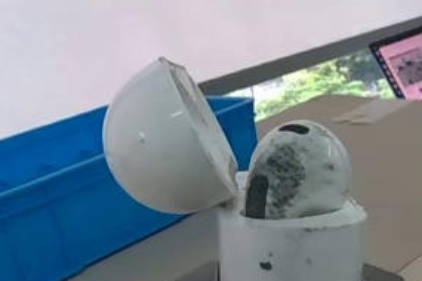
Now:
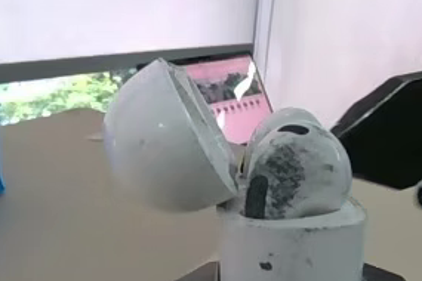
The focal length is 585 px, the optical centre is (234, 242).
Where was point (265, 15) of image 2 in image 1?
out of view
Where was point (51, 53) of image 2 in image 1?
[287, 50]
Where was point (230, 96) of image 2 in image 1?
out of view
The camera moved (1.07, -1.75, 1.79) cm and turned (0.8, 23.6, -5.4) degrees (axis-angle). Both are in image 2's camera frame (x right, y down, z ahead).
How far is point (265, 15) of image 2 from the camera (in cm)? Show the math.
In image 1: out of view, so can't triangulate
Depth ≈ 146.7 cm
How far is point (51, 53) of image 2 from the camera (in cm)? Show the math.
In image 1: (287, 50)
Lens distortion: small
With the camera's turn undone = (287, 50) rotated by (-0.8, -23.6, 5.4) degrees = (59, 45)
Disparity in x = 59 - 51 = 8 px, too small to triangulate
Depth ≈ 95.4 cm
